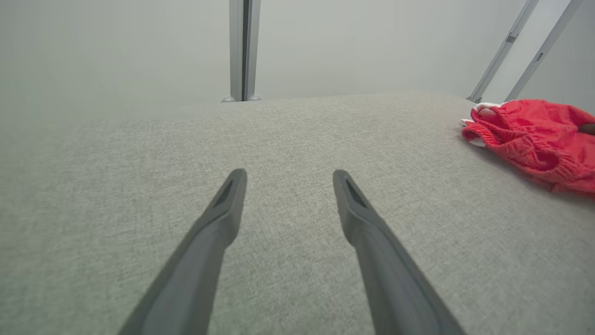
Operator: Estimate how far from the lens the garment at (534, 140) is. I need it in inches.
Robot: About 8.9 in
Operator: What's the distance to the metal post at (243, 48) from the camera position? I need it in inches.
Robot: About 21.2 in
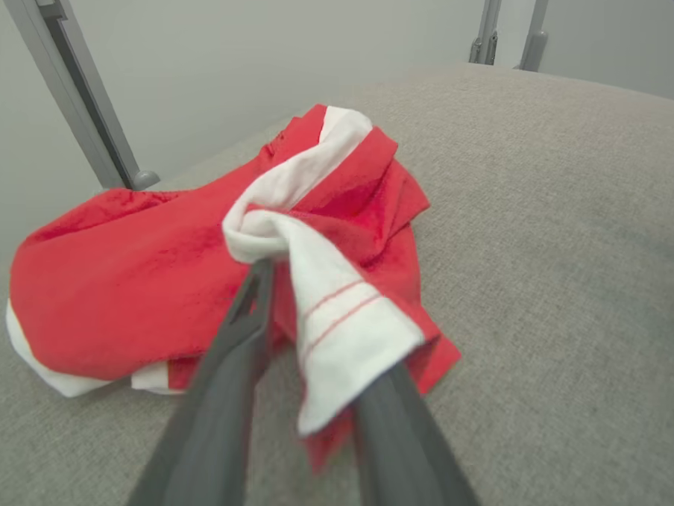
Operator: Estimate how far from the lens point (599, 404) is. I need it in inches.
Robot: About 6.2 in
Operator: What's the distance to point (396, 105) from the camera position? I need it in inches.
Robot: About 15.3 in
